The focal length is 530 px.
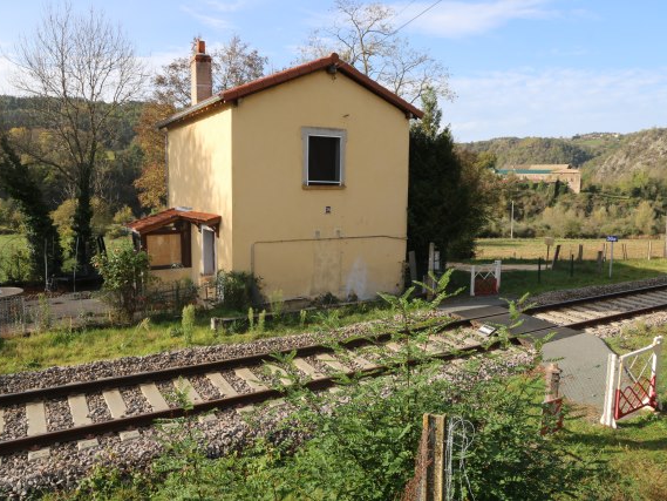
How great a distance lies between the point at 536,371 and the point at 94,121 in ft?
65.4

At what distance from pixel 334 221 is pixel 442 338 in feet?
16.6

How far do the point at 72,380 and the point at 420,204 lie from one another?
11.6 meters

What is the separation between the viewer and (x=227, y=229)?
13995 mm

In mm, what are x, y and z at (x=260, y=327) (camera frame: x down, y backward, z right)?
(1796, -12289, -1690)

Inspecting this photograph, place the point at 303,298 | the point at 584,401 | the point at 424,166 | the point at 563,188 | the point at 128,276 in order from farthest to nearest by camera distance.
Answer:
the point at 563,188, the point at 424,166, the point at 303,298, the point at 128,276, the point at 584,401

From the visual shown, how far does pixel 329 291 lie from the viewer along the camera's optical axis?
15.5m

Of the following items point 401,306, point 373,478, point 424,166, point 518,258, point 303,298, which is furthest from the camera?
point 518,258

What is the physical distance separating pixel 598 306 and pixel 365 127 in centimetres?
836

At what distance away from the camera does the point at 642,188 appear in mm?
72654

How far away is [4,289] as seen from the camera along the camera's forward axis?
15.5 meters

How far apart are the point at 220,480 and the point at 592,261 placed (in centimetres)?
2369

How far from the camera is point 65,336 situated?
1146cm

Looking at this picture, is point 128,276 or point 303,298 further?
point 303,298

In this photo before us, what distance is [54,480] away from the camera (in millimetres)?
5991

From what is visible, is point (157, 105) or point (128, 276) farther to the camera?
point (157, 105)

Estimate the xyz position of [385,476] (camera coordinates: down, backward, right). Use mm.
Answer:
(1613, -3796, 367)

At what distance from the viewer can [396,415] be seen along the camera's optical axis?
13.1ft

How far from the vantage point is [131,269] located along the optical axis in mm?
12638

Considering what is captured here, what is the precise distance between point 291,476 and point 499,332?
2.29 m

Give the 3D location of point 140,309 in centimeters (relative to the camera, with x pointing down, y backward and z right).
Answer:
(146, -1309, -481)

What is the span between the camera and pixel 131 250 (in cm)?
1298

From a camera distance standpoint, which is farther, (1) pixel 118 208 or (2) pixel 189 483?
(1) pixel 118 208
